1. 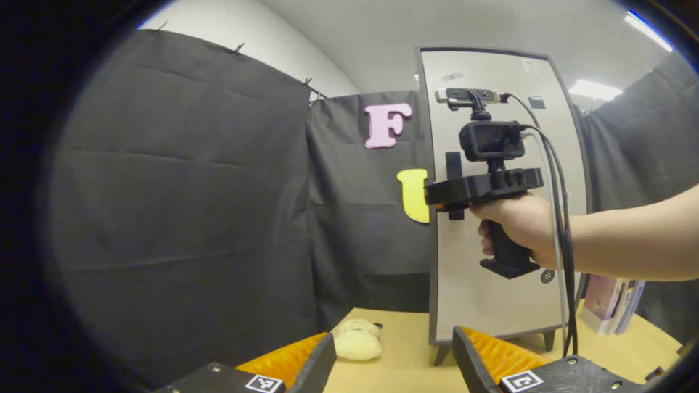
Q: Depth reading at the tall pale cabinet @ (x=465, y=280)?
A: roughly 0.421 m
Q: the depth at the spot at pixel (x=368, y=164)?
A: roughly 1.212 m
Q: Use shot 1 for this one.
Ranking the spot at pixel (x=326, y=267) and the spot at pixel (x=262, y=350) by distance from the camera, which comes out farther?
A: the spot at pixel (x=326, y=267)
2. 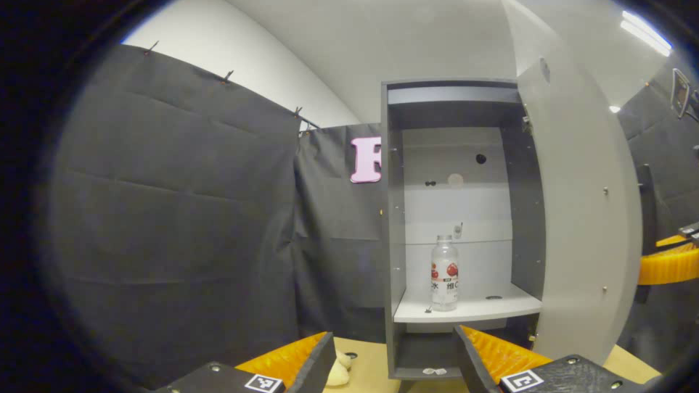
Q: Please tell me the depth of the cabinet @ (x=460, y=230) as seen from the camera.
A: roughly 0.684 m
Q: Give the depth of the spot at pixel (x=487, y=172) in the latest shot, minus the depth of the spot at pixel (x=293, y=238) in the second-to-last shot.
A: -0.401 m
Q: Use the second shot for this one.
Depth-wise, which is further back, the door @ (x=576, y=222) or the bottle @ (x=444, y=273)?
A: the bottle
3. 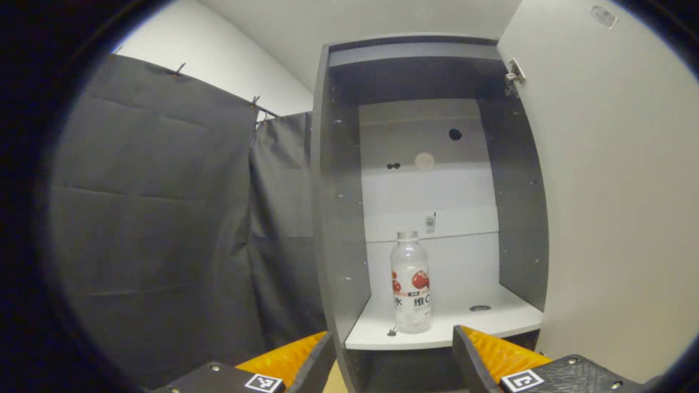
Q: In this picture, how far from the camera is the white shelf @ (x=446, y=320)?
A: roughly 0.362 m
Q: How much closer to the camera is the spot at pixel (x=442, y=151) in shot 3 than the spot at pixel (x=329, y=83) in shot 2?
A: 1.784 m
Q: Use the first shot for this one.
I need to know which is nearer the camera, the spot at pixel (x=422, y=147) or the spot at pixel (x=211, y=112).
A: the spot at pixel (x=211, y=112)
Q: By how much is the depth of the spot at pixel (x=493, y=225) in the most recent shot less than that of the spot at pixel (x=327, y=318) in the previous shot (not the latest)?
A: 0.535 m
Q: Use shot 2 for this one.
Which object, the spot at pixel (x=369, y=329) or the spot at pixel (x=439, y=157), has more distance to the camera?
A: the spot at pixel (x=369, y=329)
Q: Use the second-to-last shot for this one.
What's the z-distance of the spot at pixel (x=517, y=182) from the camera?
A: roughly 0.570 m
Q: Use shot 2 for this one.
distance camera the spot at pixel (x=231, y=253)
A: roughly 0.916 m
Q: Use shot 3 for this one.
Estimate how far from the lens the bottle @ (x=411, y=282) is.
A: roughly 0.339 m
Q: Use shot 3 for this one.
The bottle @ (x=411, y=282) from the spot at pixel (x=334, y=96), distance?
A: roughly 0.424 m
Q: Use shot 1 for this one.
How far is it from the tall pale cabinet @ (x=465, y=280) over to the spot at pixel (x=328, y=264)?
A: roughly 0.832 m
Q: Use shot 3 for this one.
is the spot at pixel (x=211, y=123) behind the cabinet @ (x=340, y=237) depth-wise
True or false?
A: true
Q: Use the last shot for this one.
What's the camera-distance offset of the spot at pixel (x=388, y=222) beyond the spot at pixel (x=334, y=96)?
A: roughly 0.156 m
